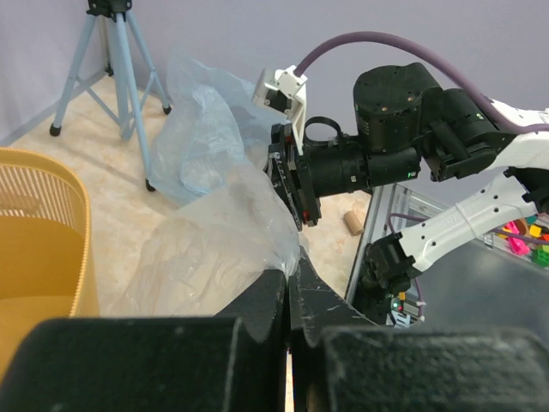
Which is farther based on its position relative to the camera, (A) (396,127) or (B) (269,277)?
(A) (396,127)

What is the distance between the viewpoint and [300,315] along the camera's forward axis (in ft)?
0.27

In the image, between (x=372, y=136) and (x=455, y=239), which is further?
(x=455, y=239)

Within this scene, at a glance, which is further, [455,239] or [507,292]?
[507,292]

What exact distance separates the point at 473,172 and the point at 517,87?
1.437 ft

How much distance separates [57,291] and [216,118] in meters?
0.38

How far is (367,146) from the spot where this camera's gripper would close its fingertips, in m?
0.22

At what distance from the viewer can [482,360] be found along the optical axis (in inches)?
1.20

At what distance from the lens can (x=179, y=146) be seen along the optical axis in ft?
2.22

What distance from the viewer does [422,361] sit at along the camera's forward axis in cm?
3.1

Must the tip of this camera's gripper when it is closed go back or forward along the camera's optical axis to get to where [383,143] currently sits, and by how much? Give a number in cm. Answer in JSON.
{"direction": "forward", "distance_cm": 17.7}

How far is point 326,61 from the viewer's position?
76.4 centimetres

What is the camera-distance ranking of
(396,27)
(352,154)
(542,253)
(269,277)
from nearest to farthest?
(269,277), (352,154), (396,27), (542,253)

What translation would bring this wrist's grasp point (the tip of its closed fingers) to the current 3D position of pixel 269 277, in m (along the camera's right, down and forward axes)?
(-0.008, 0.002, -0.041)

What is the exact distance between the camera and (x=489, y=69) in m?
0.66

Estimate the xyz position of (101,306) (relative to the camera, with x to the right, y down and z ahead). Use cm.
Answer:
(-27.0, 15.8, 58.8)

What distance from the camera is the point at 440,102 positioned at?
0.33 meters

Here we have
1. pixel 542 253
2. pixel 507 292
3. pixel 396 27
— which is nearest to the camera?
pixel 396 27

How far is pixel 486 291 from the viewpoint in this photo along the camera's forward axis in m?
0.78

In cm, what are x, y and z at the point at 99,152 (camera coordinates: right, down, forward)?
(-35.8, -11.0, 77.0)

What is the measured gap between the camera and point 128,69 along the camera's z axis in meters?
0.61

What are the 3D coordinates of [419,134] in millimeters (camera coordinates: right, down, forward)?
(136, -67, 339)

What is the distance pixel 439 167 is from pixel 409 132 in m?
0.06

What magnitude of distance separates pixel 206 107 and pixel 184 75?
0.07 meters

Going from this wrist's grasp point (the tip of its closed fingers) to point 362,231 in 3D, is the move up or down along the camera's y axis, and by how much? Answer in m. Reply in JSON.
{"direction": "down", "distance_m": 0.035}

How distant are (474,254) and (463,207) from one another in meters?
0.35
